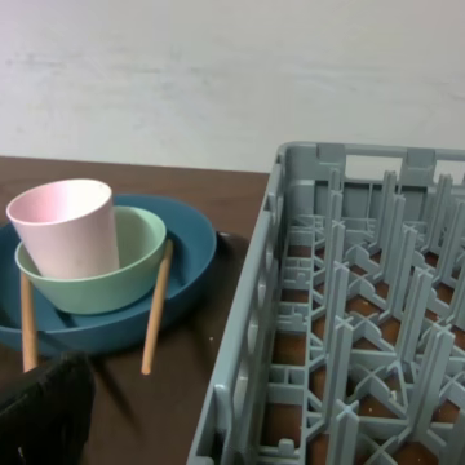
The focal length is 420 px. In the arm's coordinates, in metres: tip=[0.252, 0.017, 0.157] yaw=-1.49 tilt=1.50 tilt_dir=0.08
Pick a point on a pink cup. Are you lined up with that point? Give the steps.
Pink cup: pixel (49, 230)
Where the gripper would land if it went straight down: below the picture
Error right in the picture ≈ -0.174 m
Error up in the picture ≈ 0.195 m
Picture right, in the arm's axes = (cos(yaw), sin(yaw)) = (cos(-1.49), sin(-1.49)) = (0.081, -0.997)
Picture up, in the arm's axes = (-sin(yaw), cos(yaw)) = (0.997, 0.081)
Move = error right × picture right + error up × picture up = -0.174 × (0.081, -0.997) + 0.195 × (0.997, 0.081) = (0.180, 0.189) m
New position = tip + move = (0.252, 0.017) + (0.180, 0.189) = (0.432, 0.206) m
Length of the move = √(0.180² + 0.189²) = 0.261 m
Lined up (within 0.02 m)? 0.261 ≥ 0.02, so no
